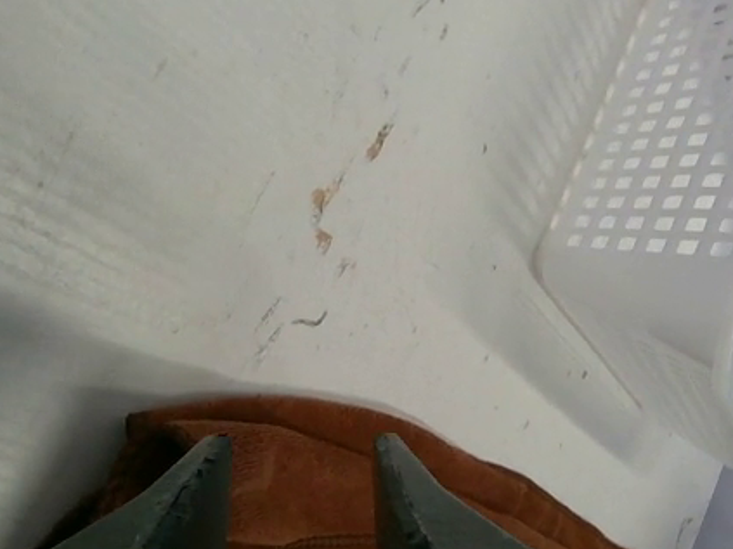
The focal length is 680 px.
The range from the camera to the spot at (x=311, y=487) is 22.9 centimeters.
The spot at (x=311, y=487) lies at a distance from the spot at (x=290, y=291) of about 6.9 centimeters.
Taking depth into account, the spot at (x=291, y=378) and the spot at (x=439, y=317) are 8.5 centimeters apart.
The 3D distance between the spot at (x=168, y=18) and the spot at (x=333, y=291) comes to 10.4 centimeters.
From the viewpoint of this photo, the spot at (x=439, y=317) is 29.3 centimeters away.
